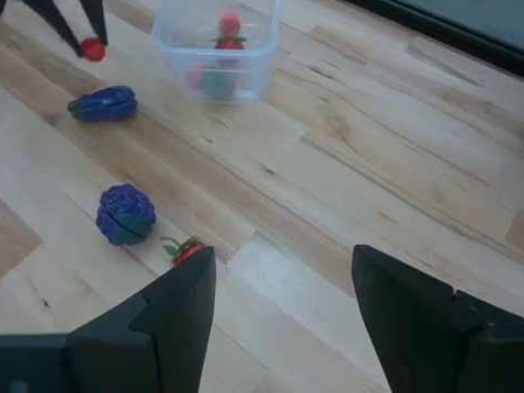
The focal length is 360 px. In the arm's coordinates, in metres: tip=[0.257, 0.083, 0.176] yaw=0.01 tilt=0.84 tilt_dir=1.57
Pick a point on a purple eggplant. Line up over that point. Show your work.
Purple eggplant: pixel (107, 105)
Where the gripper would land: (260, 335)
Error right in the image ~ -0.164 m
Error up in the image ~ 0.230 m
Image right, in the arm's axes = (cos(yaw), sin(yaw)) = (cos(0.01), sin(0.01)) = (1.000, 0.010)
Image up, in the arm's axes = (-sin(yaw), cos(yaw)) = (-0.010, 1.000)
Move = error right * image right + error up * image up = -0.164 * (1.000, 0.010) + 0.230 * (-0.010, 1.000) = (-0.166, 0.228) m
Target = tip + move = (0.257, 0.083) + (-0.166, 0.228) = (0.091, 0.311) m
Length of the move = sqrt((-0.166)**2 + 0.228**2) = 0.282 m
Lined up to begin with (within 0.02 m)? 0.282 >= 0.02, so no
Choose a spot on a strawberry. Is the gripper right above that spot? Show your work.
Strawberry: pixel (229, 23)
Where the gripper would land: (260, 335)
Error right in the image ~ -0.037 m
Error up in the image ~ 0.378 m
Image right, in the arm's axes = (cos(yaw), sin(yaw)) = (cos(0.01), sin(0.01)) = (1.000, 0.010)
Image up, in the arm's axes = (-sin(yaw), cos(yaw)) = (-0.010, 1.000)
Move = error right * image right + error up * image up = -0.037 * (1.000, 0.010) + 0.378 * (-0.010, 1.000) = (-0.041, 0.378) m
Target = tip + move = (0.257, 0.083) + (-0.041, 0.378) = (0.216, 0.461) m
Length of the move = sqrt((-0.041)**2 + 0.378**2) = 0.380 m
Lined up (within 0.02 m)? 0.380 >= 0.02, so no
